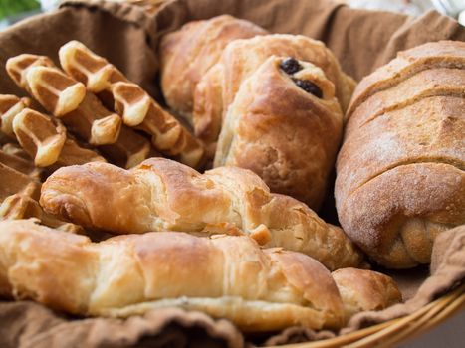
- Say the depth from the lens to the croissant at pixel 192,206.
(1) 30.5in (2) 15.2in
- 2
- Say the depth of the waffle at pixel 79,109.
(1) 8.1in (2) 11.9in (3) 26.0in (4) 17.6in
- 4
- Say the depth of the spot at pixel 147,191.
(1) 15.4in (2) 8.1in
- 1
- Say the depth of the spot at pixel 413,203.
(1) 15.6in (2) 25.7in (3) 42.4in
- 1
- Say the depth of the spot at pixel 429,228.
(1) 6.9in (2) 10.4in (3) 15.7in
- 3
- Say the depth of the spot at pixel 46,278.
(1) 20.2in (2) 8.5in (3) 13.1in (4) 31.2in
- 3
